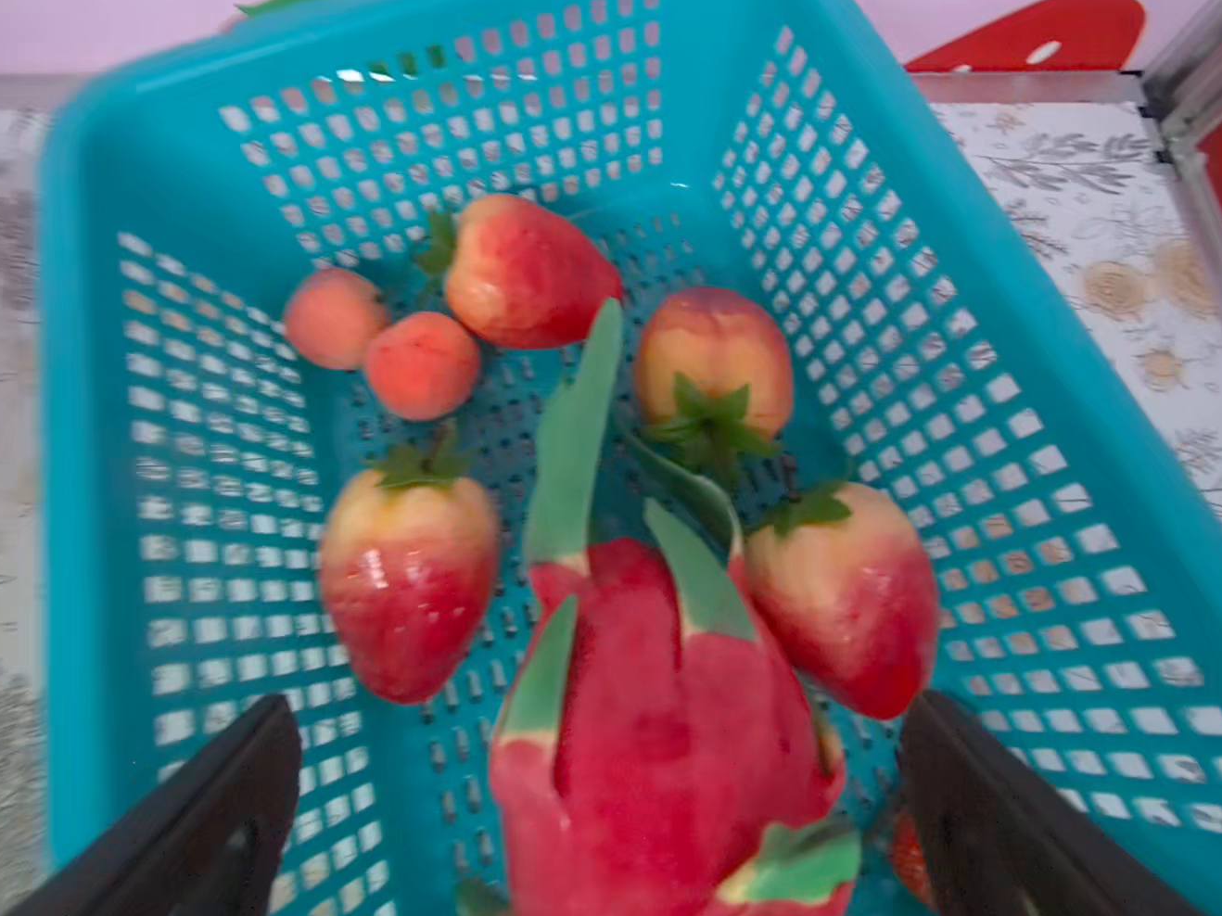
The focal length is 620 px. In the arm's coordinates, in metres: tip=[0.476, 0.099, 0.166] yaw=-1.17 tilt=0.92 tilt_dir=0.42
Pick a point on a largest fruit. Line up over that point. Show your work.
Largest fruit: at (663, 768)
Going straight down, the gripper lands at: (601, 720)
Gap right in the picture ≈ 0.014 m
Gap up in the picture ≈ -0.009 m
Picture right, in the arm's axes = (cos(yaw), sin(yaw)) = (cos(-1.17), sin(-1.17)) = (0.390, -0.921)
Picture up, in the arm's axes = (-sin(yaw), cos(yaw)) = (0.921, 0.390)
Move = gap right · picture right + gap up · picture up = 0.014 · (0.390, -0.921) + (-0.009) · (0.921, 0.390) = (-0.003, -0.016) m
New position = tip + move = (0.476, 0.099) + (-0.003, -0.016) = (0.473, 0.083) m
Distance to move = √((-0.003)² + (-0.016)²) = 0.016 m
Lined up before the move (within 0.02 m)? 0.016 < 0.02, so yes
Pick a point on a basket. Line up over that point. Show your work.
Basket: at (651, 72)
Going straight down, the gripper lands at: (601, 720)
Gap right in the picture ≈ 0.022 m
Gap up in the picture ≈ 0.225 m
Picture right, in the arm's axes = (cos(yaw), sin(yaw)) = (cos(-1.17), sin(-1.17)) = (0.390, -0.921)
Picture up, in the arm's axes = (-sin(yaw), cos(yaw)) = (0.921, 0.390)
Move = gap right · picture right + gap up · picture up = 0.022 · (0.390, -0.921) + 0.225 · (0.921, 0.390) = (0.216, 0.067) m
New position = tip + move = (0.476, 0.099) + (0.216, 0.067) = (0.692, 0.166) m
Distance to move = √(0.216² + 0.067²) = 0.226 m
Lined up before the move (within 0.02 m)? 0.226 ≥ 0.02, so no
